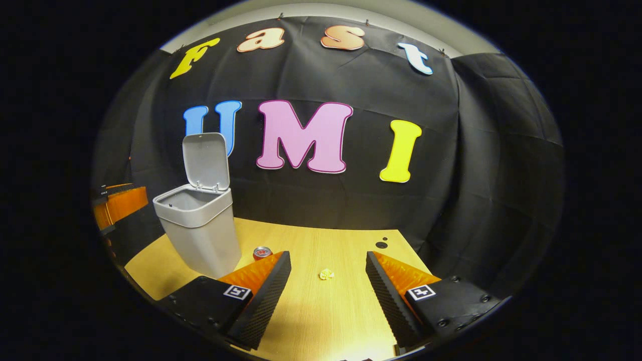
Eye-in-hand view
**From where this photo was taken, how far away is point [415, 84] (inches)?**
20.5 inches

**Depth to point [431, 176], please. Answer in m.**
0.702 metres

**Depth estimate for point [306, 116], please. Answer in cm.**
56.1 centimetres

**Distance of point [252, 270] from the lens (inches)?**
4.0 inches

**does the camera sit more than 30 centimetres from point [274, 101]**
Yes

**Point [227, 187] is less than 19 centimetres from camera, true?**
No

